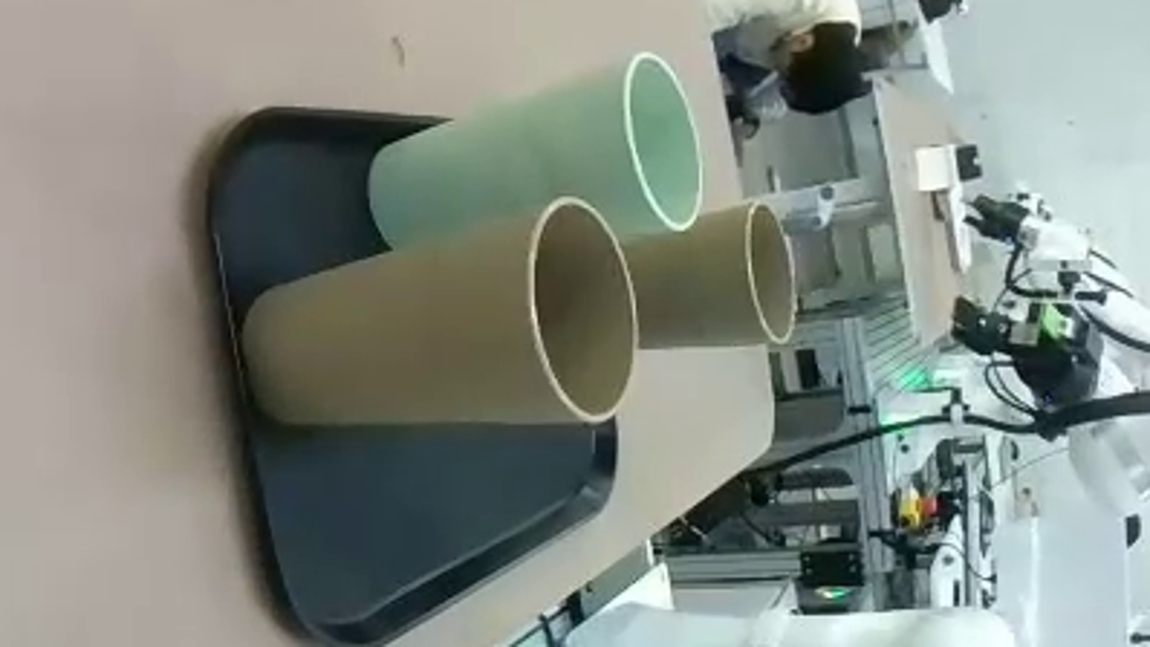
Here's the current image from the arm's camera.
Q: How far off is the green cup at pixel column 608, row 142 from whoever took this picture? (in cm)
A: 45.6 cm.
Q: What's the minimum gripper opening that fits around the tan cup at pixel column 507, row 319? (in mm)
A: 71 mm.
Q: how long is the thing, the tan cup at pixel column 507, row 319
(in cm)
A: 16.7 cm.
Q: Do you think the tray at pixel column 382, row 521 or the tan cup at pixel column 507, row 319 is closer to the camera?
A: The tan cup.
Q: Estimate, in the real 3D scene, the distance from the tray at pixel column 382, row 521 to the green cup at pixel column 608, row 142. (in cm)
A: 22.1 cm.
